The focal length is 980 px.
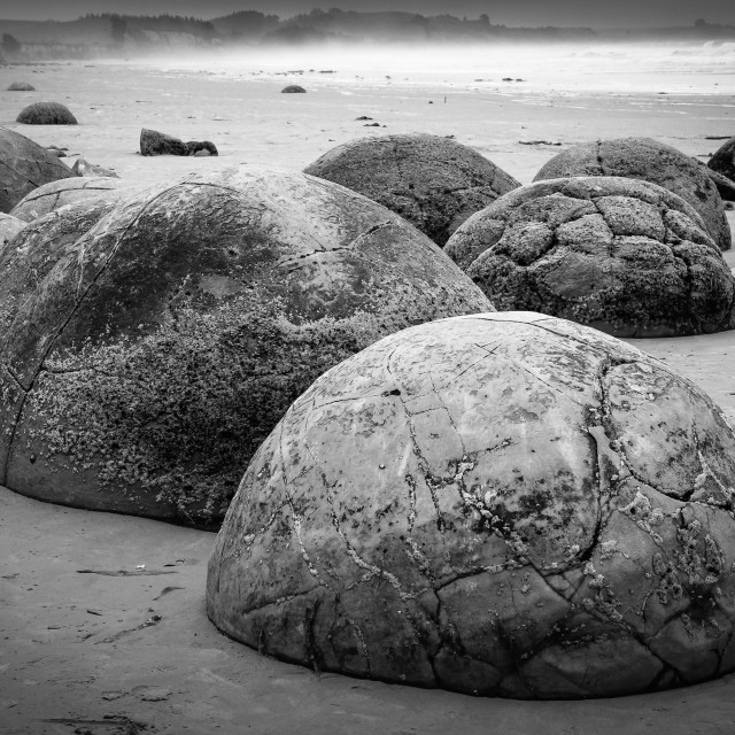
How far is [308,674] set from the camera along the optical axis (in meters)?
2.53

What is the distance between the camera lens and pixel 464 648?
240cm

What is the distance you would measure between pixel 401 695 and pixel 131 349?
71.8 inches

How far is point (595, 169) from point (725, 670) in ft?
23.1

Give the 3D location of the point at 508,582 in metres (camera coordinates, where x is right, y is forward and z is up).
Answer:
(0.34, 2.38, -0.52)

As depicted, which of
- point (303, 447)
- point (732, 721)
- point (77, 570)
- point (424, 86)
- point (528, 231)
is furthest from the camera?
point (424, 86)

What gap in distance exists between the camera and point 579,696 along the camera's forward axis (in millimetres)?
2387

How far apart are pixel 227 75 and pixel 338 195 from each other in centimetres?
5762

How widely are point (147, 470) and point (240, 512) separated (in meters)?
0.96

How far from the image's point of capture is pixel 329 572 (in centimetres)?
253

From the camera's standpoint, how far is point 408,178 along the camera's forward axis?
27.0 feet

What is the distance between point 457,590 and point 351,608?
0.92 ft

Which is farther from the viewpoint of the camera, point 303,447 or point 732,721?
point 303,447

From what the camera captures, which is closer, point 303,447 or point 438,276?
point 303,447

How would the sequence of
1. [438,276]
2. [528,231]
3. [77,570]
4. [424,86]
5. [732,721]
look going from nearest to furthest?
1. [732,721]
2. [77,570]
3. [438,276]
4. [528,231]
5. [424,86]

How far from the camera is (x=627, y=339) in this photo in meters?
6.55

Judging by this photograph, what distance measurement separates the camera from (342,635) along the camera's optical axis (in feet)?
8.20

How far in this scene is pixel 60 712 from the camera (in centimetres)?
236

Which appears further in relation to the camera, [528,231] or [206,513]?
[528,231]

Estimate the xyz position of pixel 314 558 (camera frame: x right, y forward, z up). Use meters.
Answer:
(-0.14, 2.57, -0.50)

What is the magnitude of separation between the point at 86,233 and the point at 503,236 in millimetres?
3461

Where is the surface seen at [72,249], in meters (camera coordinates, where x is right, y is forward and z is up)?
(-1.23, 4.08, 0.49)

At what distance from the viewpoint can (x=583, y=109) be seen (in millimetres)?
28281
